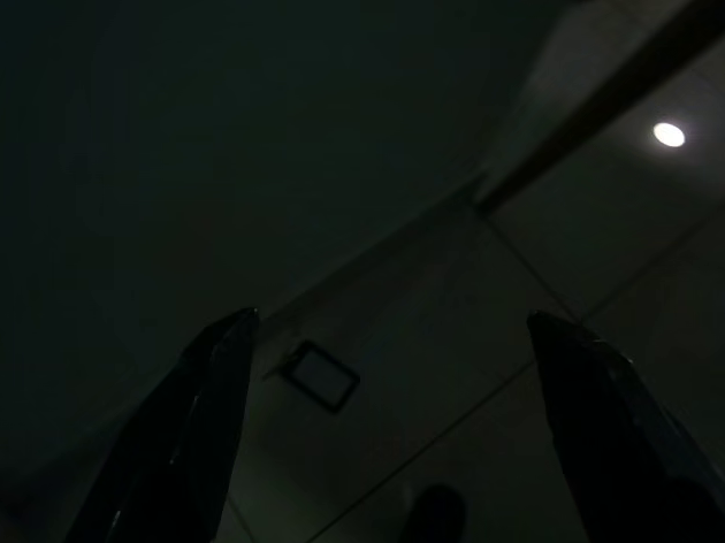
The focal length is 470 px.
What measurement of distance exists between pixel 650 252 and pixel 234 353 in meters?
0.917

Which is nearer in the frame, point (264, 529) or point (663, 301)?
point (264, 529)

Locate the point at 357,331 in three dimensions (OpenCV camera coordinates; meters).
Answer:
(-0.009, 0.099, 0.770)

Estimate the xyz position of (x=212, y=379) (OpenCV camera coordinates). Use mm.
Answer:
(-26, 19, 82)

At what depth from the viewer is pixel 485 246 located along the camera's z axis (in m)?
0.834

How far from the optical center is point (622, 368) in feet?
0.263

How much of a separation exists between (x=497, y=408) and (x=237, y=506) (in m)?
0.404

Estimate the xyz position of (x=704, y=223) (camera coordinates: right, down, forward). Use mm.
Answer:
(628, -88, 853)

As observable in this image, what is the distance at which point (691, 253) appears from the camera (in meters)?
0.835

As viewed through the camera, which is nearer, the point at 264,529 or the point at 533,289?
the point at 264,529

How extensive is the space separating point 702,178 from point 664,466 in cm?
103.7

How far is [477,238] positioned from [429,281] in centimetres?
11.9

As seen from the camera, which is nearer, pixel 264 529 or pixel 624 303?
pixel 264 529

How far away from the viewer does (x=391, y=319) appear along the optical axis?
78.4cm

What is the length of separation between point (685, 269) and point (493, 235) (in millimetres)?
345

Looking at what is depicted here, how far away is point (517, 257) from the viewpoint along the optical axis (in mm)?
826

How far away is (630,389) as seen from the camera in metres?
0.076

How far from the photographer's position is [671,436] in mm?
69

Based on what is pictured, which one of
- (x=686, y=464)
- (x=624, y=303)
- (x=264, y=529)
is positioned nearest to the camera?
(x=686, y=464)

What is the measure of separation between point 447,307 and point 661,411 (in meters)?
0.730

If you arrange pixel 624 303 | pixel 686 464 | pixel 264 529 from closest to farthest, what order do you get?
pixel 686 464 → pixel 264 529 → pixel 624 303

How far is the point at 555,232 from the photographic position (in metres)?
0.840

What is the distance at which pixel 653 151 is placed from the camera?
2.964ft
